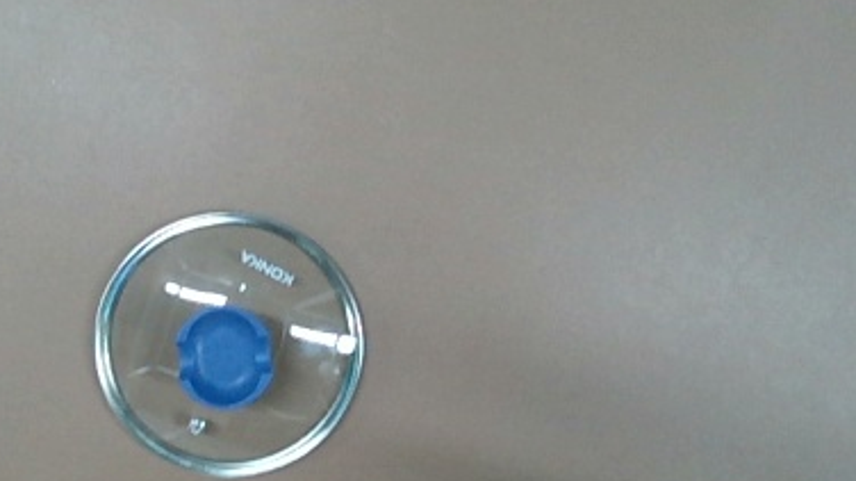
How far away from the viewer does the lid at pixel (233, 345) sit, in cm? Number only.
52.1
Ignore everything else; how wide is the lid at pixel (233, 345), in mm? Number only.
173
